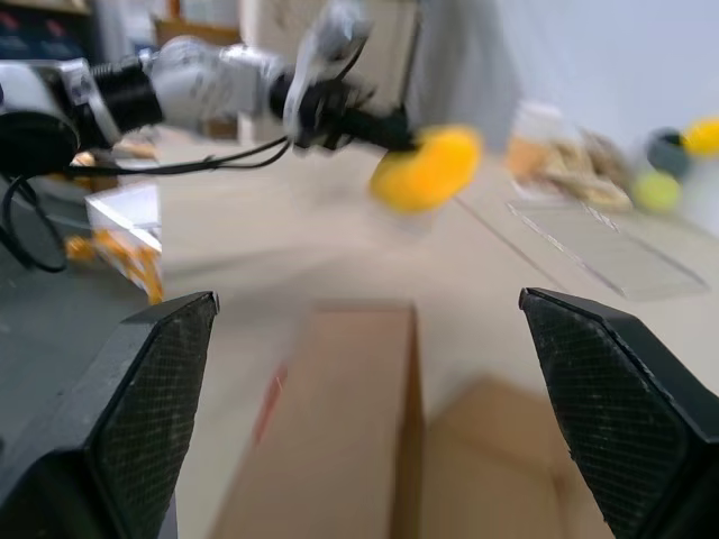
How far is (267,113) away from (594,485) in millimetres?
395

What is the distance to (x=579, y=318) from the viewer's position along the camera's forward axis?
0.261ft

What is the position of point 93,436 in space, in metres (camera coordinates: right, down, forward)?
(-0.031, 0.021, 0.054)

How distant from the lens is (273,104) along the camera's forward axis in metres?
0.40

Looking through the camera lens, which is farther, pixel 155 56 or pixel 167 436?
pixel 155 56

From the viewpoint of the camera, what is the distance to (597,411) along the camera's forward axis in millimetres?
73

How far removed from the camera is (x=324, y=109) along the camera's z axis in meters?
0.37

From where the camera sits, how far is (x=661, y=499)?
0.199ft

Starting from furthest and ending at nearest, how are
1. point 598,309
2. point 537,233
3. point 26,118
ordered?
point 537,233 → point 26,118 → point 598,309

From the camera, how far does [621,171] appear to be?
30.60 inches

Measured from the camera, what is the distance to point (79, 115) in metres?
0.34

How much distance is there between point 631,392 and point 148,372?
0.240ft

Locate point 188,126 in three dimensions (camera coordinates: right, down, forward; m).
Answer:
(-0.141, -0.121, 0.387)

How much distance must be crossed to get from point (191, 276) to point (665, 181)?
0.76 m

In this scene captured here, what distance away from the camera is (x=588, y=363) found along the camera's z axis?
0.08 m

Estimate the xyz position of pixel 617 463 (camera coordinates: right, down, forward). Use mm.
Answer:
(42, 31, 69)

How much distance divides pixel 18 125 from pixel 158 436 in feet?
1.05

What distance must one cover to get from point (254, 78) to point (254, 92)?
0.039 feet

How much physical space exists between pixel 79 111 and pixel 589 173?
0.77 m

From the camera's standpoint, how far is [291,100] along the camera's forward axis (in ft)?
1.21

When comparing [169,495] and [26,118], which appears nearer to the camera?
[169,495]

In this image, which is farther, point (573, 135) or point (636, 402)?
point (573, 135)

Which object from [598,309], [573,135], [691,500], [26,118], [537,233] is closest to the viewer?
[691,500]
